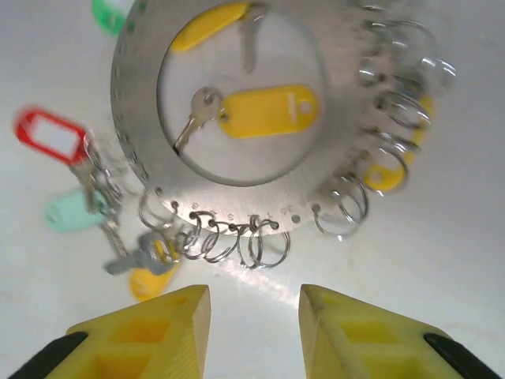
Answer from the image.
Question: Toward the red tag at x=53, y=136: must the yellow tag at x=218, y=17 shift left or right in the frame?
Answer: left

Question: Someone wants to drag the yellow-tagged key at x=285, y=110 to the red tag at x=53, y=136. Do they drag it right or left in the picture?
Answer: left

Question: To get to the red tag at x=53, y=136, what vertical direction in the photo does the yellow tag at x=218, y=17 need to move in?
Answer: down

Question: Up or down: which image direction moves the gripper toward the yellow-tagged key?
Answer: up

